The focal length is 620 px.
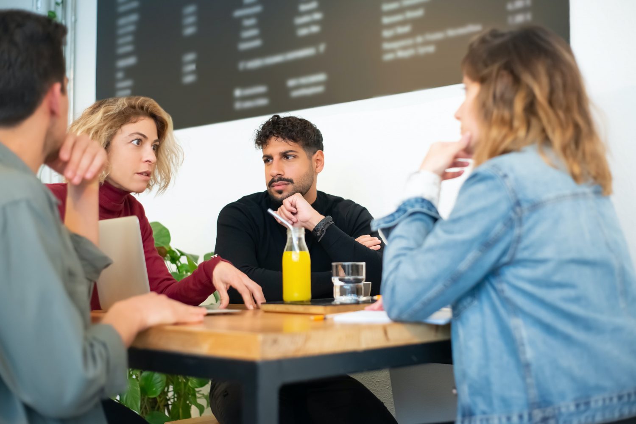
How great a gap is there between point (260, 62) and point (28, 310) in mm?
2507

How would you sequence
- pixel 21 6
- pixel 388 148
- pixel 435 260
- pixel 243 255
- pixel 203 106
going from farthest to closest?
pixel 21 6
pixel 203 106
pixel 388 148
pixel 243 255
pixel 435 260

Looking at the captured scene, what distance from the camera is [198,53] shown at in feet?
11.2

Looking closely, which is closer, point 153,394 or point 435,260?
point 435,260

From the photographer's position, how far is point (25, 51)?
935 millimetres

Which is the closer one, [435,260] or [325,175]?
[435,260]

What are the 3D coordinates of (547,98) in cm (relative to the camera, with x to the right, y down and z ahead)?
(39, -19, 104)

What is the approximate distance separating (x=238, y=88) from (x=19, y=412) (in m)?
2.52

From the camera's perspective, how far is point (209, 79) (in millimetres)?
3340

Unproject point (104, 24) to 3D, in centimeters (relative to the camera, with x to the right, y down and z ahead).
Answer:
(-134, -118, 388)

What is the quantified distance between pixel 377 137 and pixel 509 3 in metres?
0.74

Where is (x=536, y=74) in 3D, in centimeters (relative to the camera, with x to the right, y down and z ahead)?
(37, -23, 105)

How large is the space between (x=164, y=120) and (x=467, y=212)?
5.14ft

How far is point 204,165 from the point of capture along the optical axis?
3.30 m

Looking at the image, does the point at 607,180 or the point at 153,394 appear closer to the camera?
the point at 607,180

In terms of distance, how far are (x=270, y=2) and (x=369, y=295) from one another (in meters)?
1.83

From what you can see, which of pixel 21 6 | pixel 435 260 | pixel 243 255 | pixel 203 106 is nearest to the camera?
pixel 435 260

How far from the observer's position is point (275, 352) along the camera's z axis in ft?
2.78

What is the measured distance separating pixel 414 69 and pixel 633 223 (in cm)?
102

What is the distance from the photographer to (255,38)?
3.15 m

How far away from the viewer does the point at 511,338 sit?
95cm

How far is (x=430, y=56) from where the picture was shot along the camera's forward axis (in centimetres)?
245

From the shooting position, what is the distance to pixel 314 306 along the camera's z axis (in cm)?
138
